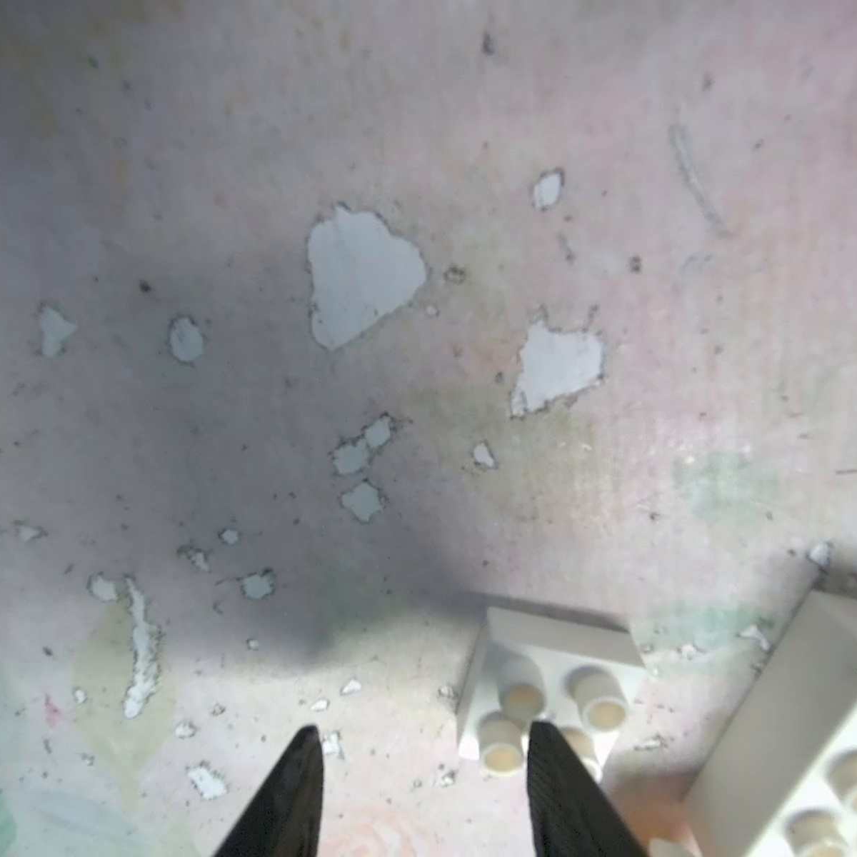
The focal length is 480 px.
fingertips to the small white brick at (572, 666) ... 1.3 in
